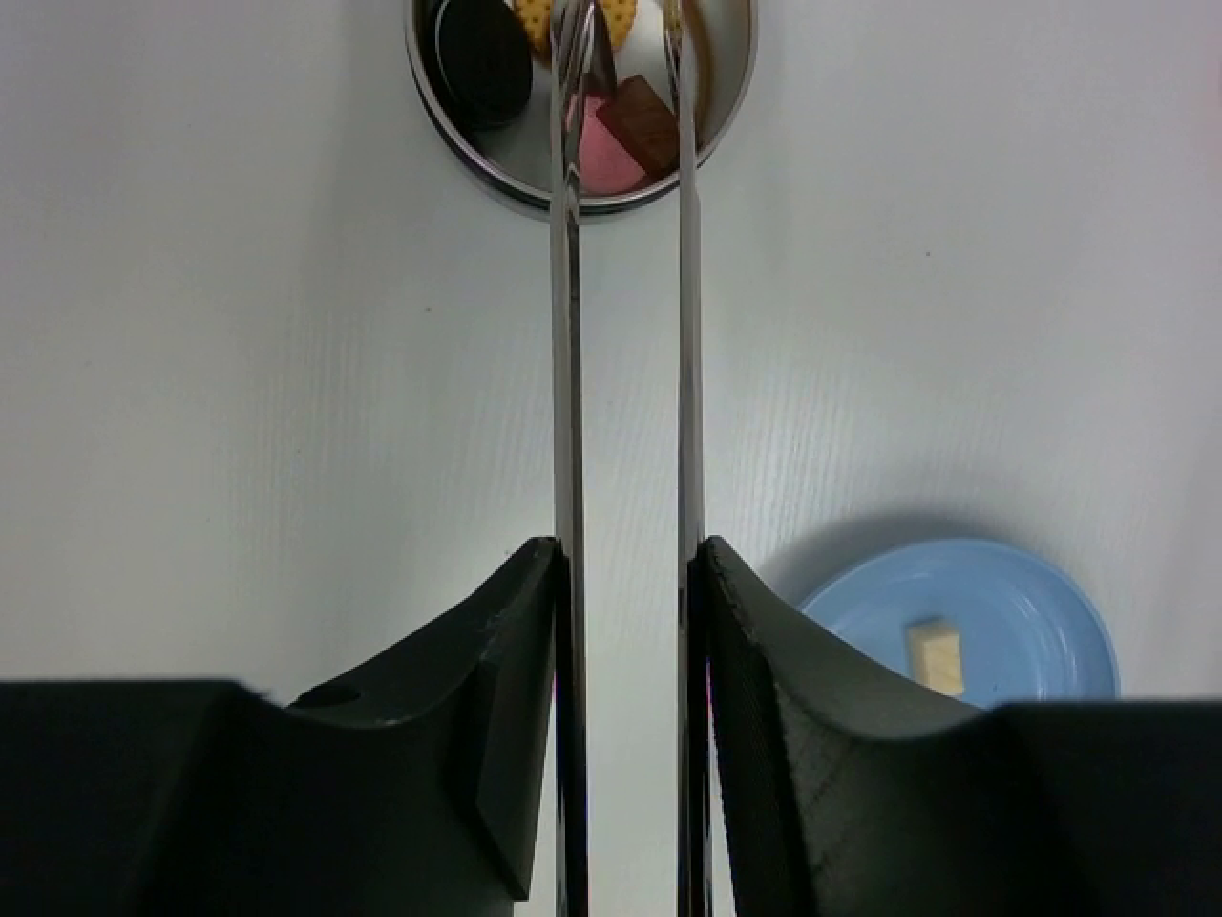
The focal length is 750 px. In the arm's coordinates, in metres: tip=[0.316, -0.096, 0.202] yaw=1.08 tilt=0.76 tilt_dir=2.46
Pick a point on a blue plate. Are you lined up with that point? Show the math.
Blue plate: at (1033, 635)
Where the gripper would land if lowered straight down: (559, 448)
Gap right in the image ≈ 0.239 m
Gap up in the image ≈ -0.101 m
Image right, in the arm's axes = (cos(yaw), sin(yaw)) = (cos(1.08), sin(1.08)) = (0.471, 0.882)
Image up, in the arm's axes = (-sin(yaw), cos(yaw)) = (-0.882, 0.471)
Move = gap right * image right + gap up * image up = 0.239 * (0.471, 0.882) + (-0.101) * (-0.882, 0.471) = (0.202, 0.163) m
Target = tip + move = (0.316, -0.096) + (0.202, 0.163) = (0.518, 0.067) m
Length of the move = sqrt(0.202^2 + 0.163^2) = 0.260 m
Lined up (within 0.02 m)? 0.260 >= 0.02, so no
